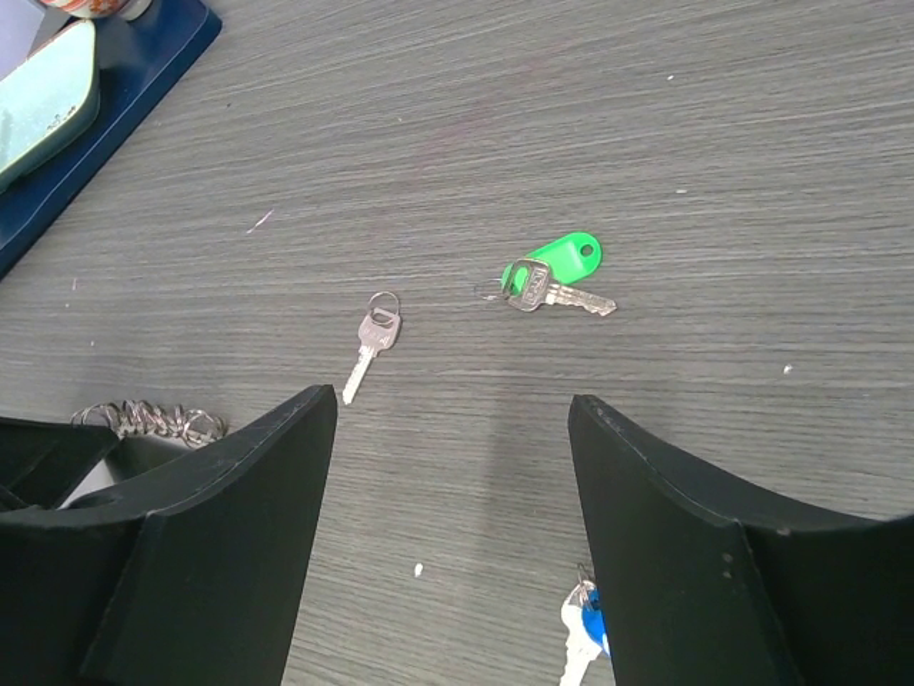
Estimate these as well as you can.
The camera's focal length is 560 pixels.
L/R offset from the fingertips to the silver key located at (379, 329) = 4.0 cm left.
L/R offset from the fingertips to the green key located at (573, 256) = 5.4 cm right.
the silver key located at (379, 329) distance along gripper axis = 11.1 cm.
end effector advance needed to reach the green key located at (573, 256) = 11.3 cm.
